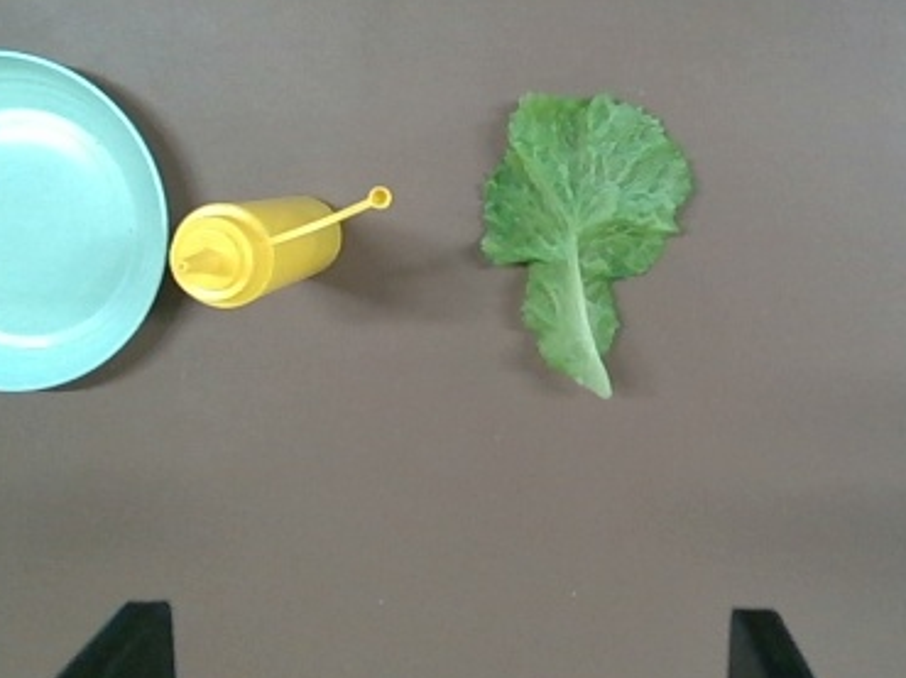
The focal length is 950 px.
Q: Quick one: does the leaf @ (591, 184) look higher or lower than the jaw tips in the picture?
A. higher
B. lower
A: A.
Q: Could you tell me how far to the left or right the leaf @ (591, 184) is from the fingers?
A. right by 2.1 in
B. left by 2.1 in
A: A.
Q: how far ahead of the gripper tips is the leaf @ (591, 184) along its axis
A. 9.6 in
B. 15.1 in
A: B.
